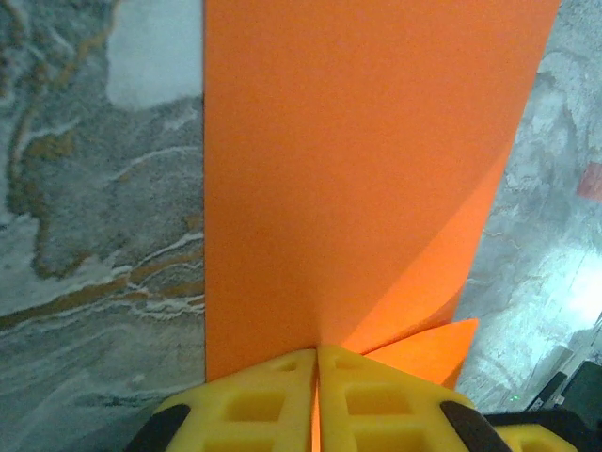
- the orange sheet at column 357, row 169 offset from gripper (L/R): right 10mm
- remaining gripper advance to the orange sheet at column 357, row 169: 7mm
- the orange sheet at column 357, row 169 vertical offset from gripper line, tool frame: up 49mm
